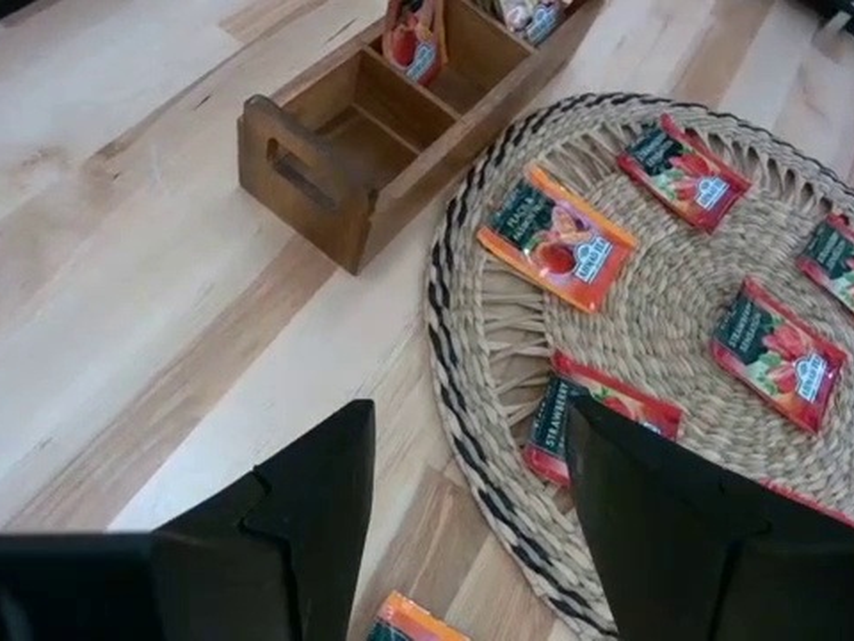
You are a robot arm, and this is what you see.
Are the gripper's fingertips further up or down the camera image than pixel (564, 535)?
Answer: Up
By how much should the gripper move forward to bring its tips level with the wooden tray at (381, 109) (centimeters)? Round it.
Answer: 24 centimetres
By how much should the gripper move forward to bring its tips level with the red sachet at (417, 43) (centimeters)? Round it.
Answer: 26 centimetres
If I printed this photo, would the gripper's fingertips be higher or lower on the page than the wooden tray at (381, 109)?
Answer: Lower
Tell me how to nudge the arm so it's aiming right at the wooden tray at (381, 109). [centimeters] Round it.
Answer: Left 3 centimetres and up 6 centimetres
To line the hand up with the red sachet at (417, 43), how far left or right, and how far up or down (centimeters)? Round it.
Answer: Left 1 centimetre and up 9 centimetres
